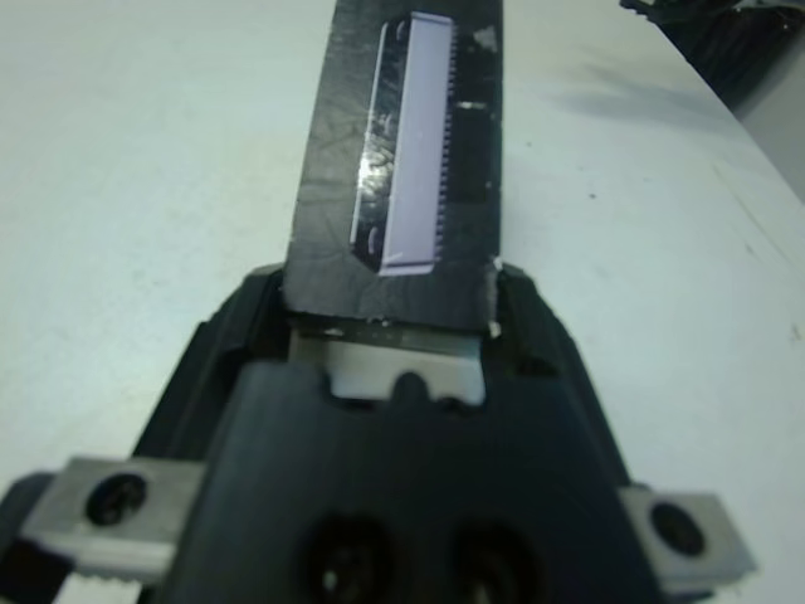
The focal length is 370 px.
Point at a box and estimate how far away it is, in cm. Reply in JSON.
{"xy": [395, 235], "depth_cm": 9.9}
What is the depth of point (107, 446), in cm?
9.3
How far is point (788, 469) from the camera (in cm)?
11.5
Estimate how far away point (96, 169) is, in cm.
15.1
